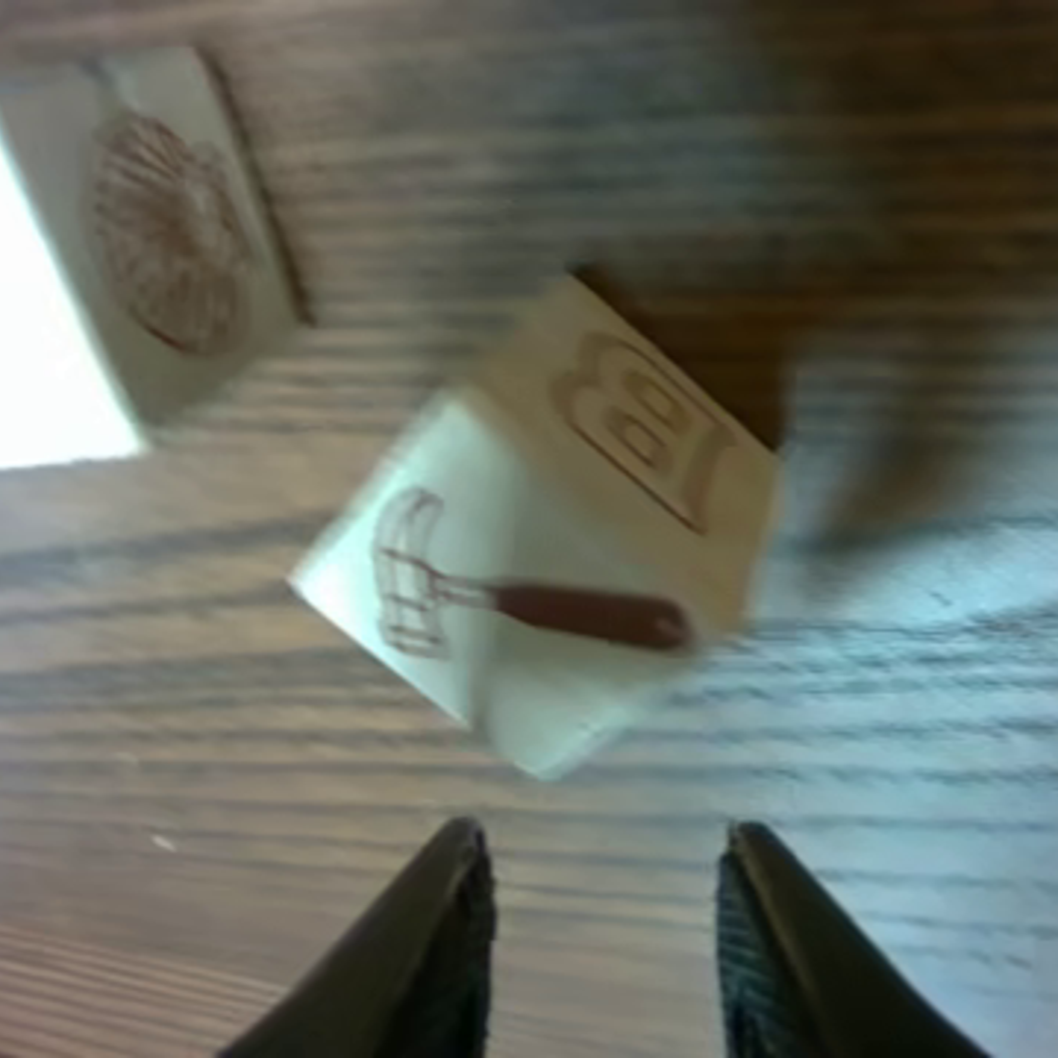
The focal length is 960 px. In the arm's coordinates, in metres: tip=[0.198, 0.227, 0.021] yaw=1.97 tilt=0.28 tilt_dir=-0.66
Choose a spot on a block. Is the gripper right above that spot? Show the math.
Block: pixel (10, 221)
Where the gripper would land: (659, 674)
Error right in the image ≈ -0.048 m
Error up in the image ≈ 0.061 m
Image right, in the arm's axes = (cos(yaw), sin(yaw)) = (cos(1.97), sin(1.97)) = (-0.389, 0.921)
Image up, in the arm's axes = (-sin(yaw), cos(yaw)) = (-0.921, -0.389)
Move = error right × image right + error up × image up = -0.048 × (-0.389, 0.921) + 0.061 × (-0.921, -0.389) = (-0.038, -0.068) m
New position = tip + move = (0.198, 0.227) + (-0.038, -0.068) = (0.160, 0.159) m
Distance to move = √((-0.038)² + (-0.068)²) = 0.078 m
Lined up (within 0.02 m)? 0.078 ≥ 0.02, so no
